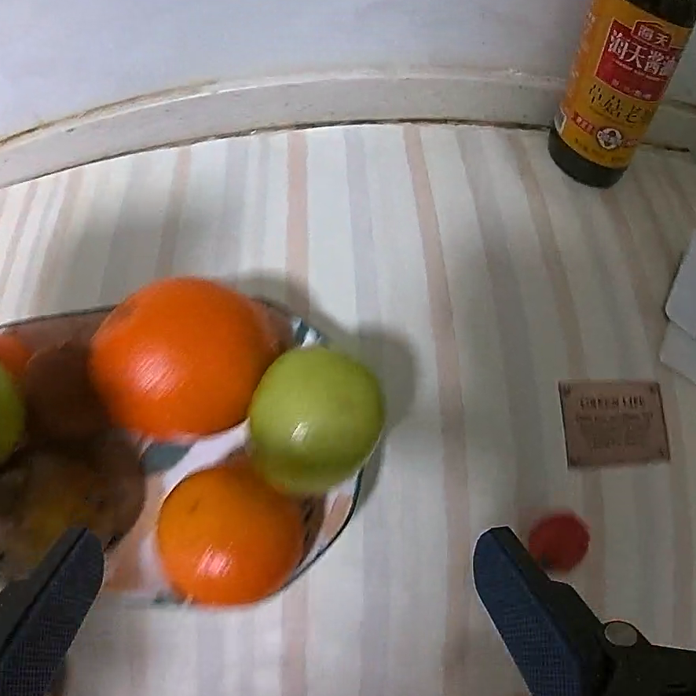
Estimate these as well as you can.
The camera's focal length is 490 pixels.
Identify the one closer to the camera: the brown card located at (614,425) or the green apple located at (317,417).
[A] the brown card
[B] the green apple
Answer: [B]
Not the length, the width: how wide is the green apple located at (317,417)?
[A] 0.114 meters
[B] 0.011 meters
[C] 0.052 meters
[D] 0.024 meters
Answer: [C]
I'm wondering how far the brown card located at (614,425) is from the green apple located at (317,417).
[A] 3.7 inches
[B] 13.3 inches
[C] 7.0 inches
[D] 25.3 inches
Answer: [C]
